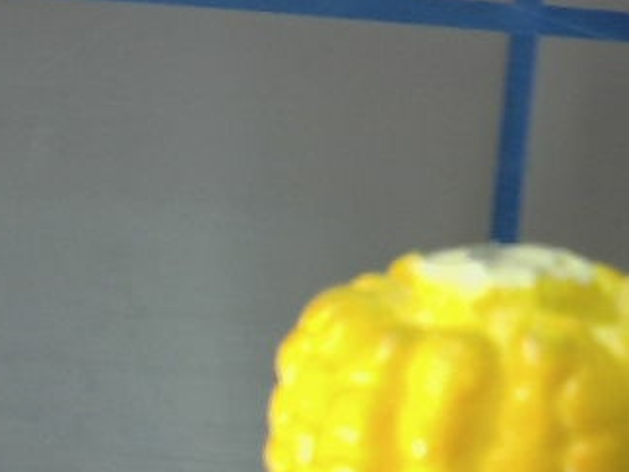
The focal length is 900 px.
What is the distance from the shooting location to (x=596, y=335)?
0.10 metres

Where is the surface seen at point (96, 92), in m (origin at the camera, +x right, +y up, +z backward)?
(-0.071, 0.047, -0.307)

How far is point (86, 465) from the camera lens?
12.50 inches

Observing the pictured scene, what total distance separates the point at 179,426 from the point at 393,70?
0.459 ft

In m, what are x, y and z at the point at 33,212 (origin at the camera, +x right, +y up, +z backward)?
(-0.093, 0.008, -0.313)

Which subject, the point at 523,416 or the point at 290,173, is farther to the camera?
the point at 290,173

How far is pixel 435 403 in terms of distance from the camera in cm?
9.3

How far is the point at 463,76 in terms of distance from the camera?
291mm

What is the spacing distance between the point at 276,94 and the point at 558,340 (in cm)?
21.7

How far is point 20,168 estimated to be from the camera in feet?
1.02

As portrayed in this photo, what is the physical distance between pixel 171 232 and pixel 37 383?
70 mm

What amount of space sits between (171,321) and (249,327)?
26mm

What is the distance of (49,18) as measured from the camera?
1.006 feet

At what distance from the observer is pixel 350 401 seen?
0.10m

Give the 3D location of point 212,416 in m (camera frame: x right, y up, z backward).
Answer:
(-0.034, -0.062, -0.311)

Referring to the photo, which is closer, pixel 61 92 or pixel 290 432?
pixel 290 432

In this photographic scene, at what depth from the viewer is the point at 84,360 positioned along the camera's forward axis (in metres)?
0.32

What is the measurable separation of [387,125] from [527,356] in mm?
208

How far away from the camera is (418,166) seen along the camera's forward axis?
29.5 cm

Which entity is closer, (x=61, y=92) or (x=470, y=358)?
(x=470, y=358)
